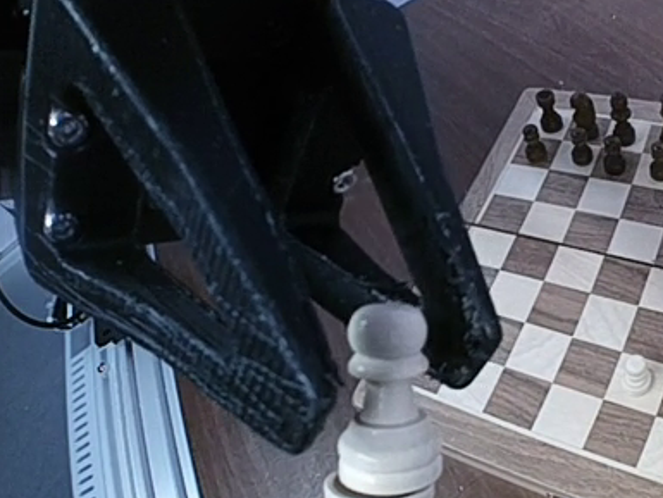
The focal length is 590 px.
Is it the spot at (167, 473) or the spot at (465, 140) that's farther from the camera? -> The spot at (465, 140).
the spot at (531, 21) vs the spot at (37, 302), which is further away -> The spot at (37, 302).
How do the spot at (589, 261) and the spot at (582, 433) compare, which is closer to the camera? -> The spot at (582, 433).
